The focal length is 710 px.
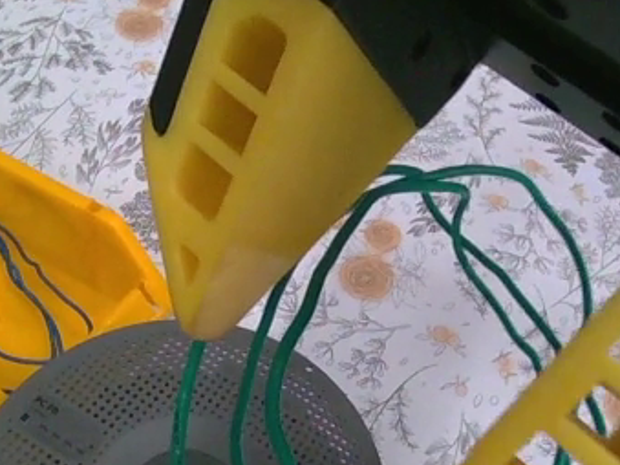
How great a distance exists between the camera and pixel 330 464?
0.35 metres

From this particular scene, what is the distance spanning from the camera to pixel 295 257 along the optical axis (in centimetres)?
14.4

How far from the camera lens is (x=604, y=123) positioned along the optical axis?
0.428 feet

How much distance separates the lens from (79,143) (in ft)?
1.77

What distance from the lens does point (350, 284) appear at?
1.630ft

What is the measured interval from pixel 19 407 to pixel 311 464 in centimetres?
14.4

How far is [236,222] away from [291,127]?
0.02m

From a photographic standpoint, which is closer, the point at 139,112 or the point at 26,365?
the point at 26,365

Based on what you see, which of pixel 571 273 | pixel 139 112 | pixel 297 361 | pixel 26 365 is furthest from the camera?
pixel 139 112

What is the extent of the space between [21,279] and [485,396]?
303mm

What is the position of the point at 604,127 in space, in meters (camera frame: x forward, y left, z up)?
(0.131, -0.055, 0.019)

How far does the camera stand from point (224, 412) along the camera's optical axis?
35.7 centimetres

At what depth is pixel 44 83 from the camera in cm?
57.1

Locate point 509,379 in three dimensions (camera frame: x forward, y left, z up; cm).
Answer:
(46.8, -13.4, -9.9)

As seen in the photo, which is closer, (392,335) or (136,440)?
(136,440)

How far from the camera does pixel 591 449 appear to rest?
0.09 metres

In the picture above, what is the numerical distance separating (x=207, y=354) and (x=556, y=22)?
0.30 meters

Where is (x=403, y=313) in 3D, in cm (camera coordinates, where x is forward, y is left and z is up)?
(48.8, -6.5, -5.7)

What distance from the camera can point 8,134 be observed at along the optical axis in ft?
1.75

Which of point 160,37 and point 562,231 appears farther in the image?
point 160,37

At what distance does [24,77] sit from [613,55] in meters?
0.55

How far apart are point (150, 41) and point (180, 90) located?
529 mm

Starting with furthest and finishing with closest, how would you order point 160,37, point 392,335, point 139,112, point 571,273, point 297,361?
1. point 160,37
2. point 139,112
3. point 571,273
4. point 392,335
5. point 297,361
